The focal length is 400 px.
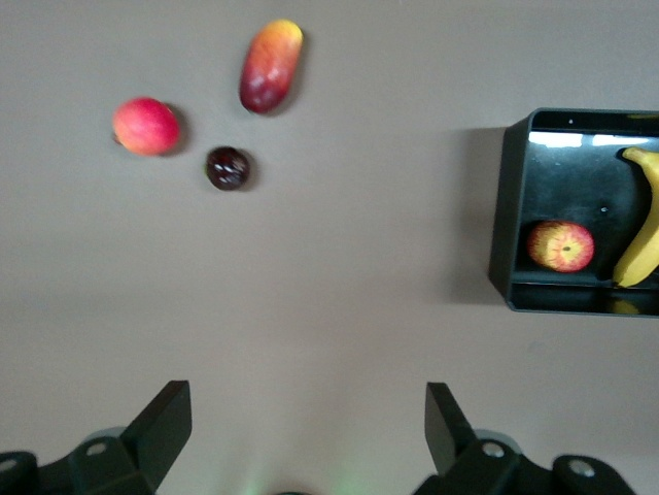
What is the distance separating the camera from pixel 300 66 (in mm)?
543

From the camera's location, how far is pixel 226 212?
0.589 m

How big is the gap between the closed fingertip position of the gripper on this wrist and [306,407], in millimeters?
518

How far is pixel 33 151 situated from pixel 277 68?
39.4 cm

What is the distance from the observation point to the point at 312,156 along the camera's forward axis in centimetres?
56.6

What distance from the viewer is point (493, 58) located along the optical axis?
52.8cm

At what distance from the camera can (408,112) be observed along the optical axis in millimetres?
548

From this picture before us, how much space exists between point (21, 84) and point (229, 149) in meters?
0.326

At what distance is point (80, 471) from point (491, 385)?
0.627m

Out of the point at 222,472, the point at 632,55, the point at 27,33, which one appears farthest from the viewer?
the point at 222,472

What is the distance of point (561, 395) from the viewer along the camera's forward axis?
24.25 inches

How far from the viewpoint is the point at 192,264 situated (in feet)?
1.995

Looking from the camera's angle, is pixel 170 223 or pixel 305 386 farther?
pixel 305 386

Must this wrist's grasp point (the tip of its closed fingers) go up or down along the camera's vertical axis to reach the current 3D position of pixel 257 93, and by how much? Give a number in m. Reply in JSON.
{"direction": "up", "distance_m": 0.263}

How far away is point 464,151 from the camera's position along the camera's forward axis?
0.554 meters

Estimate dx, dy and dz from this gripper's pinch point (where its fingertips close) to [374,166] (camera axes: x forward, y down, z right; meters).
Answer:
(0.400, -0.183, 0.069)

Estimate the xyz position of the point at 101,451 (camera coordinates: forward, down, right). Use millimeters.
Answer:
(103, 52, -60)

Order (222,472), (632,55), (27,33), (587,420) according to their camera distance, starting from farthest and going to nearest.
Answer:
(222,472) → (587,420) → (27,33) → (632,55)

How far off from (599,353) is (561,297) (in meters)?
0.150

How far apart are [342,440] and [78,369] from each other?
0.452 meters

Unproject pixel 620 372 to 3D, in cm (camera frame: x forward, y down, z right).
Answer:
(60.4, 18.4, 43.9)

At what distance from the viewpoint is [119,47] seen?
1.808 ft

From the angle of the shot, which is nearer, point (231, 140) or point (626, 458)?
point (231, 140)

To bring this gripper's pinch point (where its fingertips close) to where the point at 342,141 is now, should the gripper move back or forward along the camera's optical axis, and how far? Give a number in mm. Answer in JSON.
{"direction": "forward", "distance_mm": 396}

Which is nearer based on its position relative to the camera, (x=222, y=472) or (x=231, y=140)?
(x=231, y=140)

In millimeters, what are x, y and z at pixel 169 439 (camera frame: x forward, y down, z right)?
(132, 63, -55)

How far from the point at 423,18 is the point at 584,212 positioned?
34.8cm
